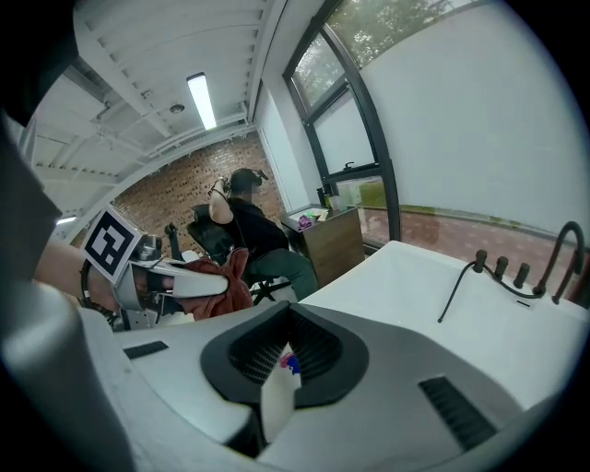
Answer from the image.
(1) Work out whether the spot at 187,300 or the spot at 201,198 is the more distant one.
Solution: The spot at 201,198.
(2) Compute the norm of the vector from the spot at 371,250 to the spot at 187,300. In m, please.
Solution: 1.64 m.
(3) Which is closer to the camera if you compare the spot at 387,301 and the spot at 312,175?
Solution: The spot at 387,301.
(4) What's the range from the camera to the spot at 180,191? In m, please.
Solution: 2.26 m.
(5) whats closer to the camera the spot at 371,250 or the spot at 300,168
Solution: The spot at 371,250.
